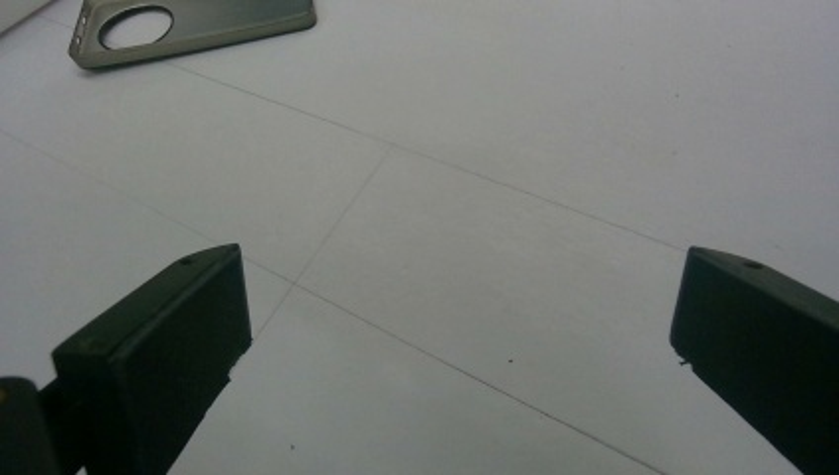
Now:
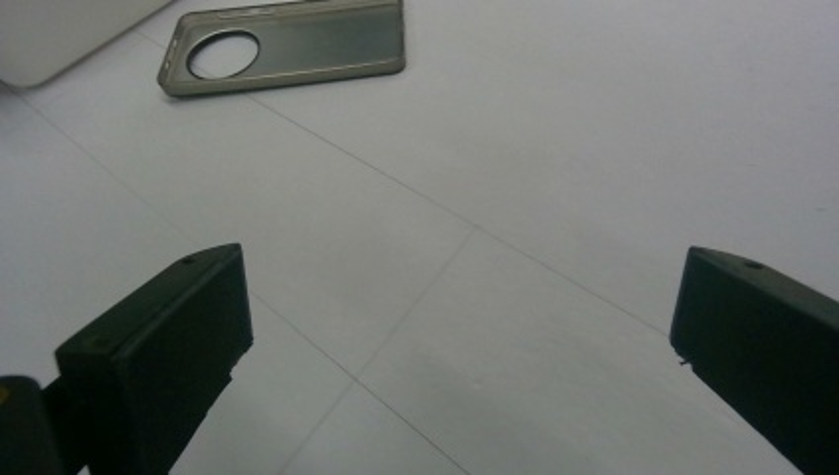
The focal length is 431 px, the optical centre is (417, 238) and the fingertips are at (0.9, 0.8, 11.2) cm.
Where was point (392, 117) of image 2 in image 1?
[308, 65]
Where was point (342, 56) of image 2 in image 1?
[255, 16]
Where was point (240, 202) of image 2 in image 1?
[169, 155]
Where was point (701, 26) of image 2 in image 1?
out of view
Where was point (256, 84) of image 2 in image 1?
[172, 49]
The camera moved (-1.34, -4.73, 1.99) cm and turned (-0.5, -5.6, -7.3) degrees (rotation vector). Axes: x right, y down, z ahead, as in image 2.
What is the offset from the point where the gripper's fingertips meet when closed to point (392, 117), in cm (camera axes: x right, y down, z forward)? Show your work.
Same point in image 1: (308, 65)
Lens distortion: small
With the camera's turn undone = (308, 65) rotated by (0.5, 5.6, 7.3) degrees = (374, 54)
Disparity in y = 54 − 117 = -63 px
Pixels from centre = 54 − 238 = -184 px
Depth = (focal length × move down − pixels from centre × move ahead) ÷ disparity = (431 × (-4.73) − (-184) × 1.99) ÷ (-63) = (-2038.63 − (-366.16)) ÷ (-63) = -1672.47 ÷ (-63) = 26.5 cm
Right of the camera = (x − centre x) × depth ÷ focal length = (392 − 417) × 26.5 ÷ 431 = -1.5 cm
Down from the camera = (y − centre y) × depth ÷ focal length = (117 − 238) × 26.5 ÷ 431 = -7.4 cm
From the fingertips = (right, down, depth) − fingertips = (-1.5, -7.4, 26.5) − (0.9, 0.8, 11.2) = (-2.4, -8.2, 15.3) cm
Between the fingers? no
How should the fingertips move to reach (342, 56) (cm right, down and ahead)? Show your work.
Same point in image 1: (255, 16)
Lens distortion: small
With the camera's turn undone = (255, 16) rotated by (0.5, 5.6, 7.3) degrees = (329, 2)
Disparity in y = 2 − 56 = -54 px
Pixels from centre = 2 − 238 = -236 px
Depth = (focal length × move down − pixels from centre × move ahead) ÷ disparity = (431 × (-4.73) − (-236) × 1.99) ÷ (-54) = (-2038.63 − (-469.64)) ÷ (-54) = -1568.99 ÷ (-54) = 29.1 cm
Right of the camera = (x − centre x) × depth ÷ focal length = (342 − 417) × 29.1 ÷ 431 = -5.1 cm
Down from the camera = (y − centre y) × depth ÷ focal length = (56 − 238) × 29.1 ÷ 431 = -12.3 cm
From the fingertips = (right, down, depth) − fingertips = (-5.1, -12.3, 29.1) − (0.9, 0.8, 11.2) = (-6.0, -13.1, 17.9) cm
Between the fingers? no
